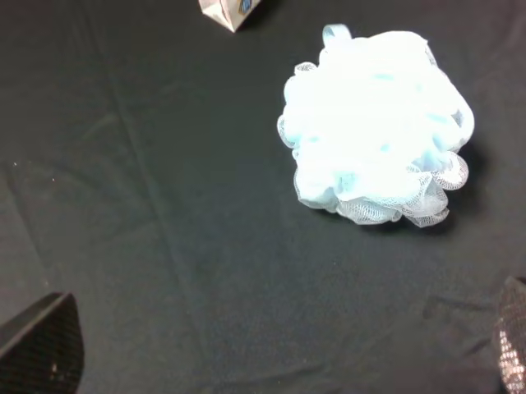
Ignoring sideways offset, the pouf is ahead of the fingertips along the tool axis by 22 centimetres.
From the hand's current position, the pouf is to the right.
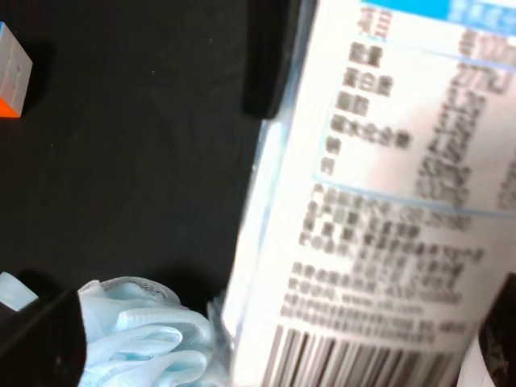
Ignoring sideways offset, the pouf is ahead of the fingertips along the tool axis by 12 centimetres.
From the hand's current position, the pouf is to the left.
